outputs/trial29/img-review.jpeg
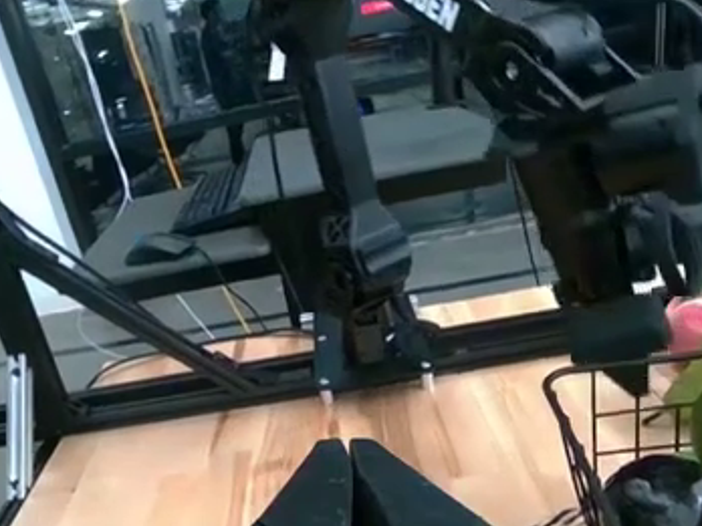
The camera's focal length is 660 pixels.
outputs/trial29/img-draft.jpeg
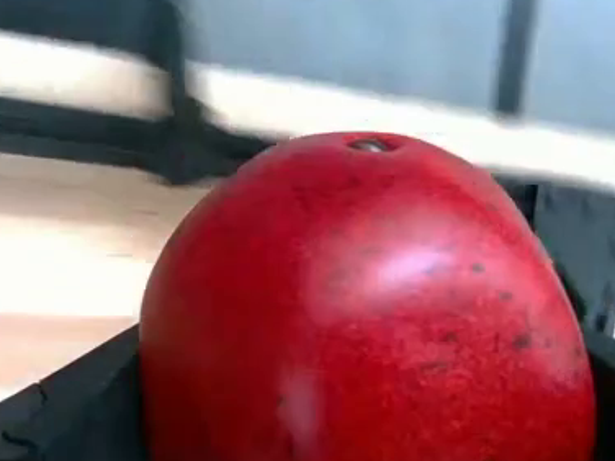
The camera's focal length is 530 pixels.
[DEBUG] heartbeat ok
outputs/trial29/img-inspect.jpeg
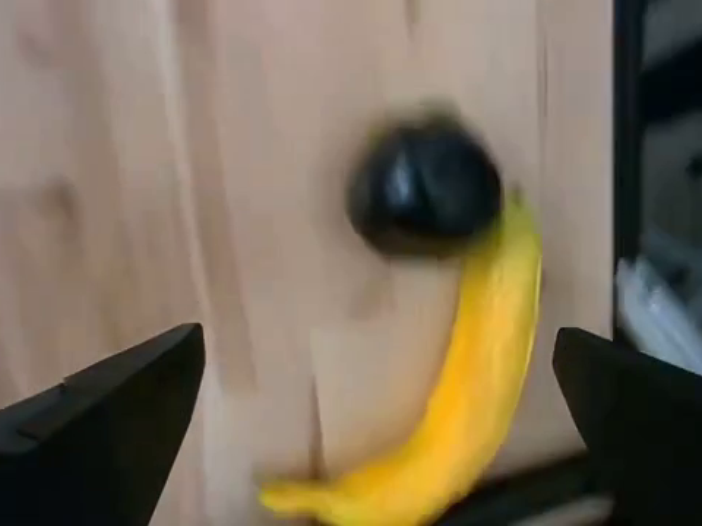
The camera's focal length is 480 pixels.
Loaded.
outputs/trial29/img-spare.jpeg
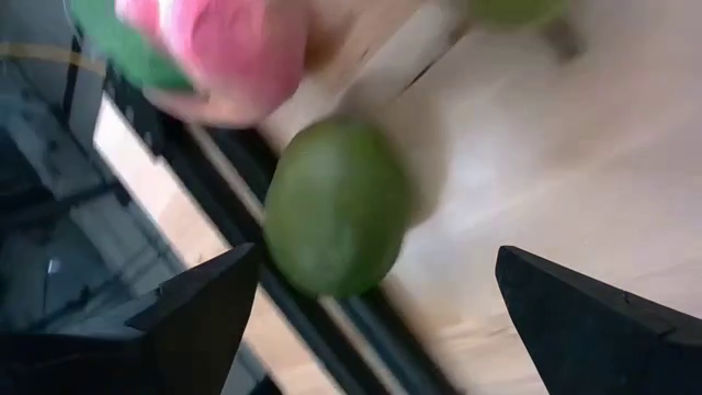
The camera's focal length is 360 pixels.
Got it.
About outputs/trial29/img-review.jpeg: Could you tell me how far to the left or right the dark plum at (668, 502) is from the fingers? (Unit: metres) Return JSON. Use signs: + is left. {"left_m": -0.169}
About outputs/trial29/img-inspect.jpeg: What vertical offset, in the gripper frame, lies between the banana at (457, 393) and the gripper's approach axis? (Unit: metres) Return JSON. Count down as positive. {"down_m": 0.087}
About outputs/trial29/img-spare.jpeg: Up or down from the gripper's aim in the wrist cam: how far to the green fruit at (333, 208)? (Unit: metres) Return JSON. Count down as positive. {"down_m": -0.001}
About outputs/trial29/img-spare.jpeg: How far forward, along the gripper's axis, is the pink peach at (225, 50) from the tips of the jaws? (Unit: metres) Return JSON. {"result_m": 0.034}
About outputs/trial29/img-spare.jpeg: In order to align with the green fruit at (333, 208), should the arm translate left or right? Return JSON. {"result": "left"}
